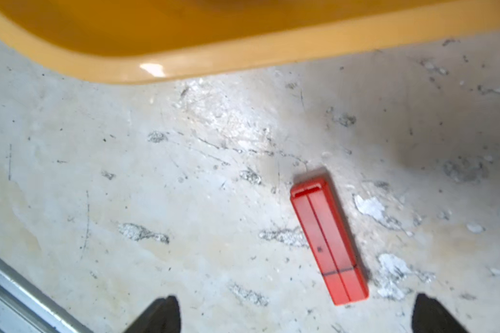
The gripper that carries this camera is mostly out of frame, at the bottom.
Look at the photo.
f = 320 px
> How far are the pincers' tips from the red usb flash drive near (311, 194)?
4.9 cm.
